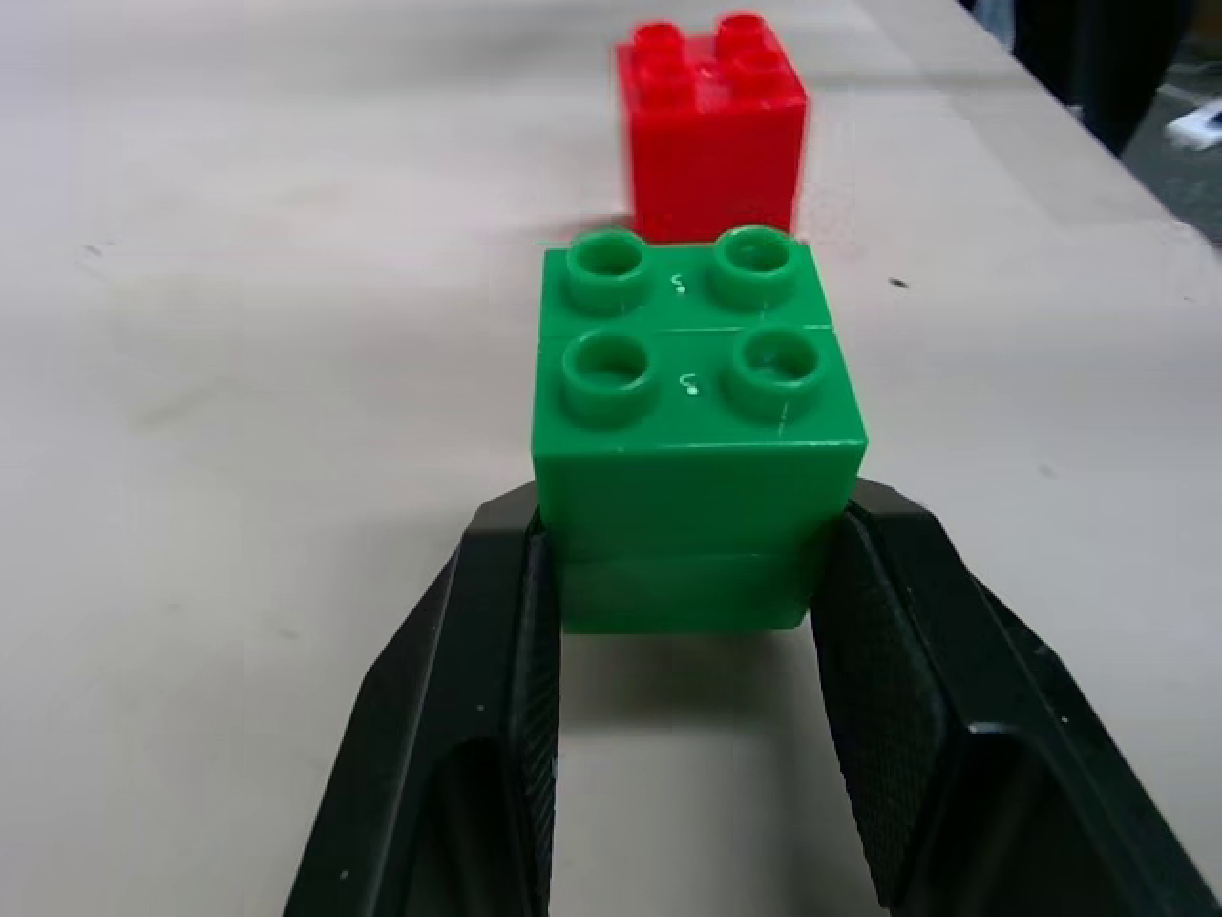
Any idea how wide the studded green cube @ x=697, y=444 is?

3.3 centimeters

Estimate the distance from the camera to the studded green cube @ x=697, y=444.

7.4 centimeters

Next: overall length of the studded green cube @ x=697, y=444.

4.9 centimeters

